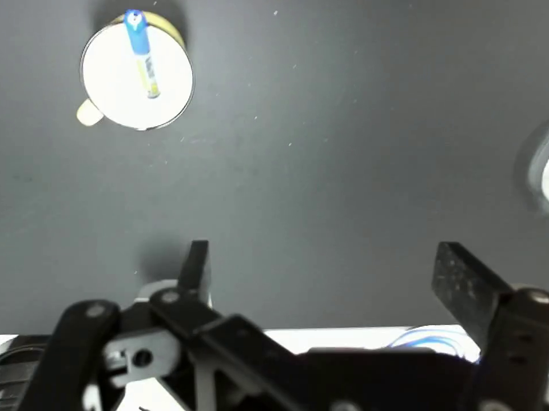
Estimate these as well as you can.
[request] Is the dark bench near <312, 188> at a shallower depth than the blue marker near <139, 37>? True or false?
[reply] False.
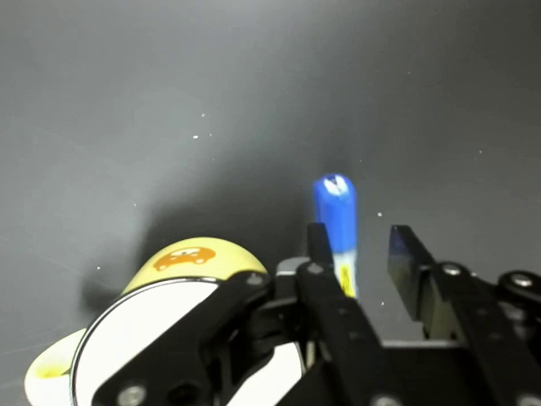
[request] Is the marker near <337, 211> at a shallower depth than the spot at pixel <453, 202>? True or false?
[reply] True.
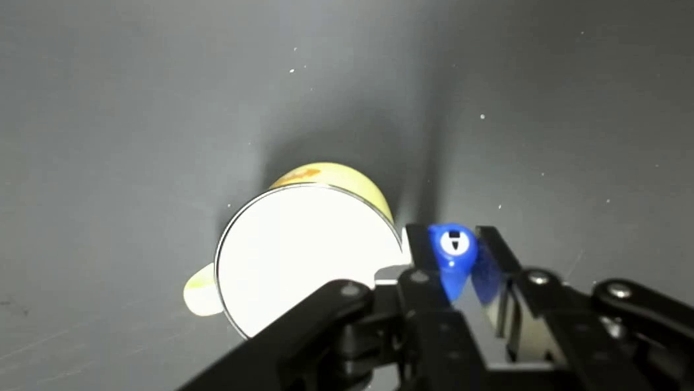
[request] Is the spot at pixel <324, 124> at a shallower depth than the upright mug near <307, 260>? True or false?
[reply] False.
